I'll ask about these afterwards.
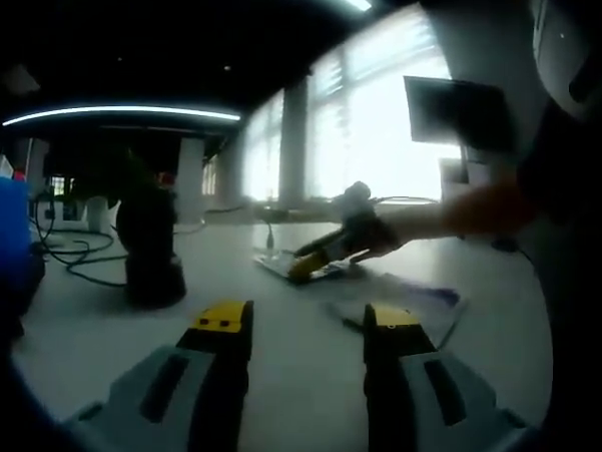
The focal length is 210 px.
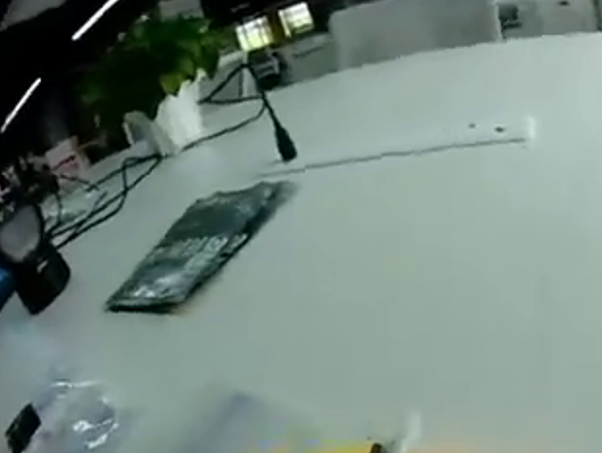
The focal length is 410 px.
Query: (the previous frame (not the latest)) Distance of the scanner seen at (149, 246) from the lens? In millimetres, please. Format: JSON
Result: {"answer_mm": 205}
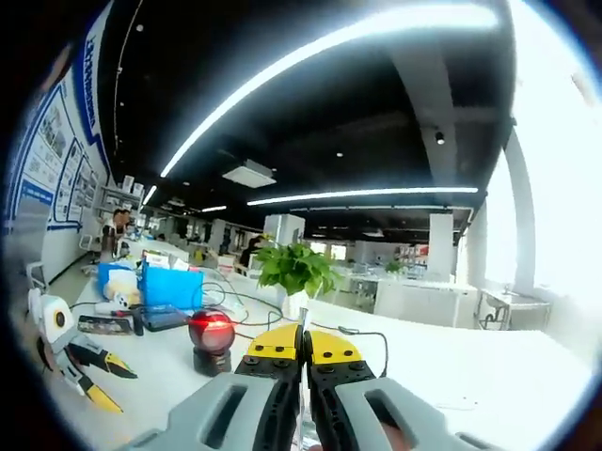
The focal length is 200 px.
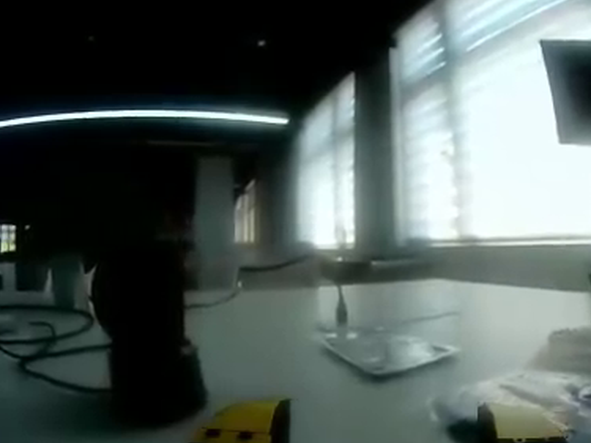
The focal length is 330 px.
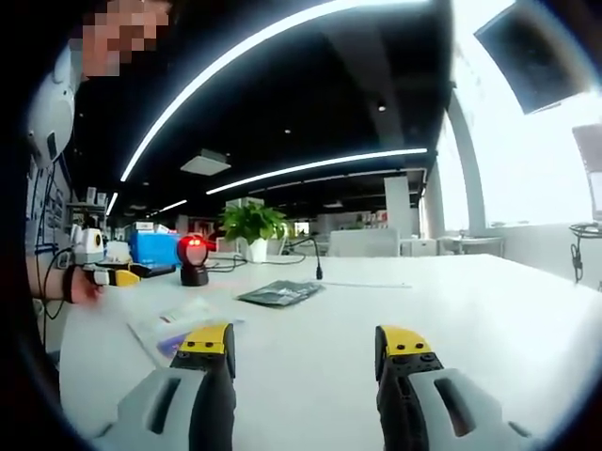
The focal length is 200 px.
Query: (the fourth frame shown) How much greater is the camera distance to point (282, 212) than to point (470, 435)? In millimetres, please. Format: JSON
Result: {"answer_mm": 4770}
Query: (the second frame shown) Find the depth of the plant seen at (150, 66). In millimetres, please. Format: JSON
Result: {"answer_mm": 776}
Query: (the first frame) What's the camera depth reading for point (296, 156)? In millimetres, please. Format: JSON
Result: {"answer_mm": 2879}
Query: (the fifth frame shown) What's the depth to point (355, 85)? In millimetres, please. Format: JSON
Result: {"answer_mm": 2086}
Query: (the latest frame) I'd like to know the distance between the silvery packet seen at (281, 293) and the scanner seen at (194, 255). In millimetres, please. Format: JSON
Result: {"answer_mm": 263}
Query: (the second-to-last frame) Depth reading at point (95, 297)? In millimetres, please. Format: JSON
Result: {"answer_mm": 266}
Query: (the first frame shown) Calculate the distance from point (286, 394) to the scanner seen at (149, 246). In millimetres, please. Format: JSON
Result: {"answer_mm": 214}
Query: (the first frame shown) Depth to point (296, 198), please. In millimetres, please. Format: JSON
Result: {"answer_mm": 2921}
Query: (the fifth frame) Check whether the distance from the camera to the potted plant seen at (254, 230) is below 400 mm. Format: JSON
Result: {"answer": false}
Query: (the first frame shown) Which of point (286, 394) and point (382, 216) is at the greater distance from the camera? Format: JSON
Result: {"answer": "point (382, 216)"}
